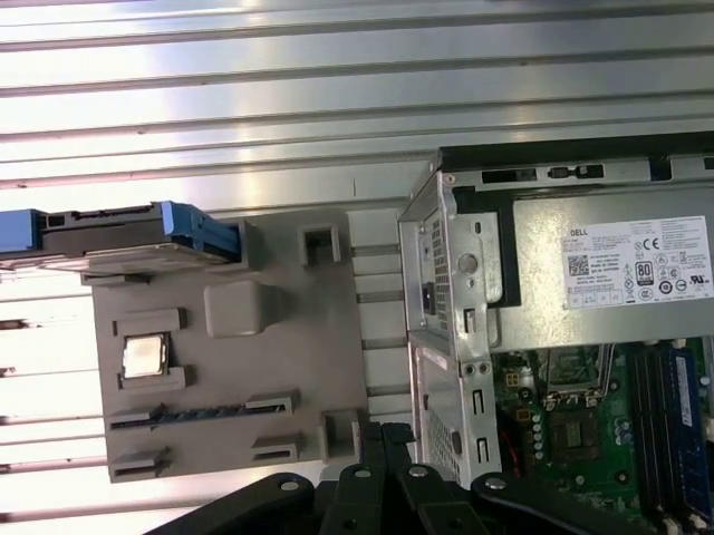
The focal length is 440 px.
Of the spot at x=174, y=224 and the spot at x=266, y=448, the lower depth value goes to the spot at x=174, y=224.
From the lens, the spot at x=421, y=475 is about 11.1 cm away.
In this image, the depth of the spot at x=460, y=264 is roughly 20.8 cm.
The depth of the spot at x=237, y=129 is 38.1 cm.
